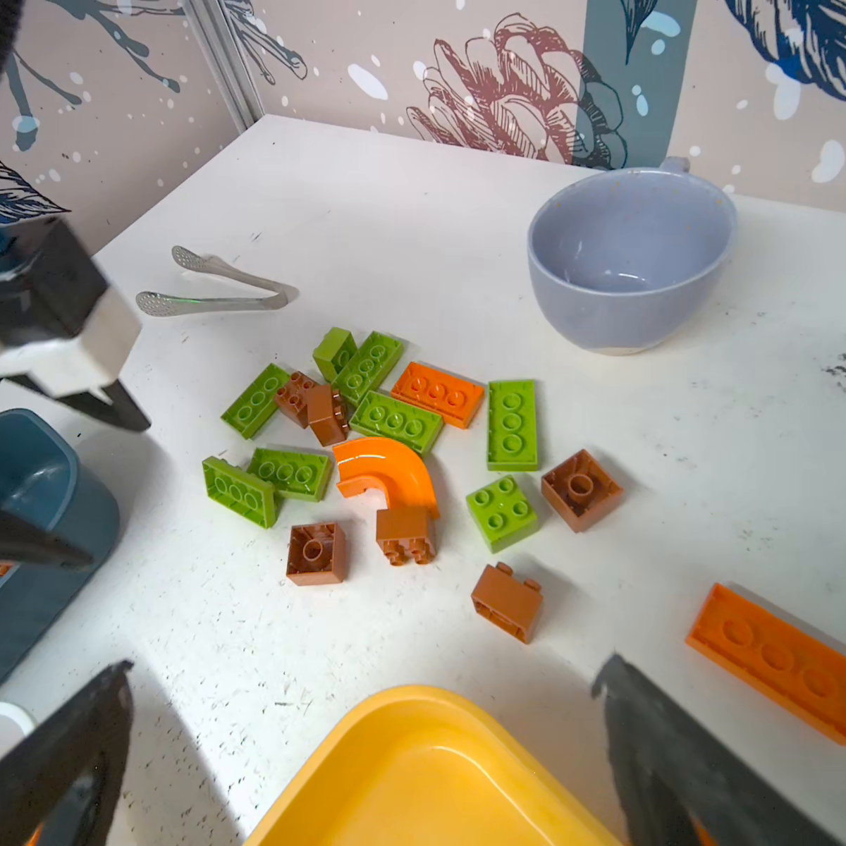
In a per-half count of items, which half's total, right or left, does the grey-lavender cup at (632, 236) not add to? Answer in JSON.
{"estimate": "left"}
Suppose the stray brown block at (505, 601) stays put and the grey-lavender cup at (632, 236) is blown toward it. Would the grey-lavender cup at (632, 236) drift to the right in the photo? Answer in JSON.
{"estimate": "no"}
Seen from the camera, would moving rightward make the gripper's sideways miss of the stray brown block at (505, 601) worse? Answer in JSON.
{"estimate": "no"}
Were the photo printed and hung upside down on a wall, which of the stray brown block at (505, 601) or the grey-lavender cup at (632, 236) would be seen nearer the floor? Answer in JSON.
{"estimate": "the grey-lavender cup"}
